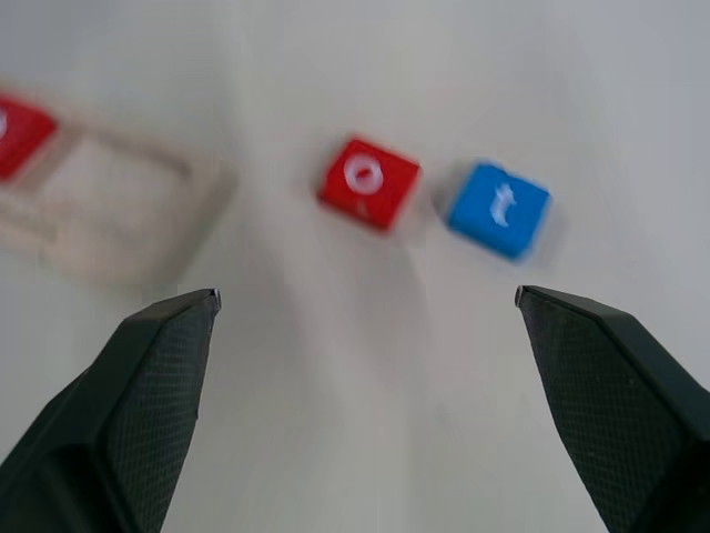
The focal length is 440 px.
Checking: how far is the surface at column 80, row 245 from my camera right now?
16.5 centimeters

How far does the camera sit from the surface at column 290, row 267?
17.0 centimeters

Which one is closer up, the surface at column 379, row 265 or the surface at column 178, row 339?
the surface at column 178, row 339

